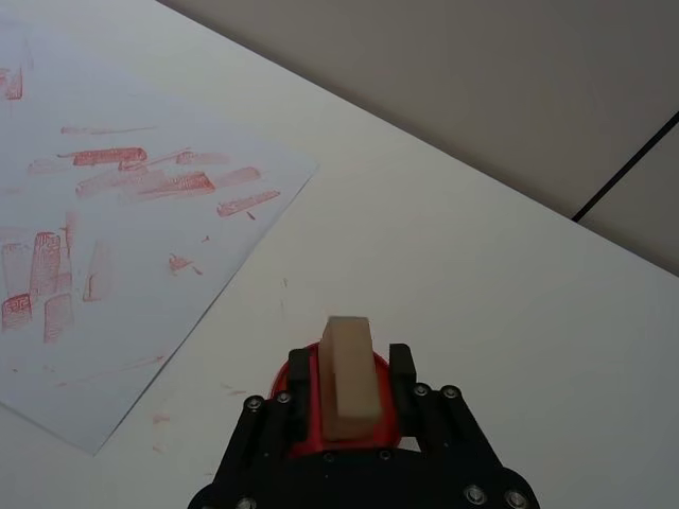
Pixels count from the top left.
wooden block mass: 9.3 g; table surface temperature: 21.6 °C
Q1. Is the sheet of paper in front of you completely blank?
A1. No, it has red marks on it.

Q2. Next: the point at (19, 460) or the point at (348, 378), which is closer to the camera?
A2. The point at (348, 378).

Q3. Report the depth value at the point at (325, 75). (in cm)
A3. 36.4 cm.

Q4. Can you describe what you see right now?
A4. A black gripper holds a light wooden block above a round red object on a white surface, with a sheet of white paper covered in red smudges to the left.

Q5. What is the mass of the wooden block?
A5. The wooden block has a mass of 9.3 g.

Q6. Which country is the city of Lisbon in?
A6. Lisbon is in Portugal.

